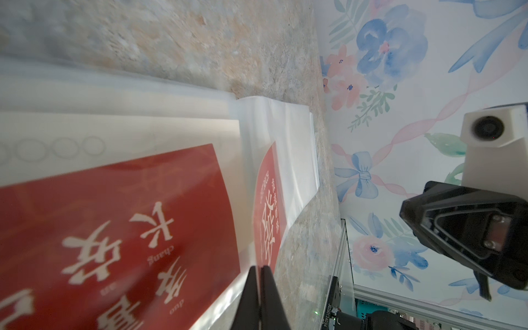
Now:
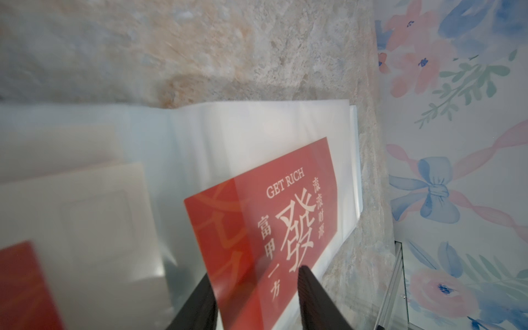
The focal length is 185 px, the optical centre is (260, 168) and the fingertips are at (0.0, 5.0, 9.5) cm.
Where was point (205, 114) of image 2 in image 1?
[254, 102]
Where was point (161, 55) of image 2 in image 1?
[227, 73]
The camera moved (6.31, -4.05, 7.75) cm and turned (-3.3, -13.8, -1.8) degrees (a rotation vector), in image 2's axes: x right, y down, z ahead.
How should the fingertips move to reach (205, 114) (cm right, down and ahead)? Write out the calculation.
Same point in image 1: (254, 102)
Lens distortion: small
Without the rotation = (254, 102) rotated by (3.3, 13.8, 1.8) degrees = (302, 89)
Disparity in x = 302 - 205 = 97 px
Pixels from centre = 302 - 260 = 42 px
Depth = (focal length * move right - pixels from centre * move ahead) / disparity = (185 * 6.31 - 42 * 7.75) / 97 = (1167.35 - 325.5) / 97 = 841.85 / 97 = 8.7 cm
Right of the camera = (x - centre x) * depth / focal length = (205 - 260) * 8.7 / 185 = -2.6 cm
Down from the camera = (y - centre y) * depth / focal length = (114 - 168) * 8.7 / 185 = -2.5 cm
From the fingertips = (right, down, depth) - fingertips = (-2.6, -2.5, 8.7) - (0.0, 5.0, 9.5) = (-2.6, -7.5, -0.8) cm
If I closed now, would that point be between the fingertips? no
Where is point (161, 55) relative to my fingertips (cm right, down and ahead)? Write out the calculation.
Same point in image 1: (227, 73)
Lens distortion: small
Without the rotation = (227, 73) rotated by (3.3, 13.8, 1.8) degrees = (275, 60)
Disparity in x = 275 - 161 = 114 px
Pixels from centre = 275 - 260 = 15 px
Depth = (focal length * move right - pixels from centre * move ahead) / disparity = (185 * 6.31 - 15 * 7.75) / 114 = (1167.35 - 116.25) / 114 = 1051.1 / 114 = 9.2 cm
Right of the camera: about -4.9 cm
Down from the camera: about -5.3 cm
From the fingertips = (right, down, depth) - fingertips = (-4.9, -5.3, 9.2) - (0.0, 5.0, 9.5) = (-4.9, -10.3, -0.3) cm
If I closed now, would that point be between the fingertips? no
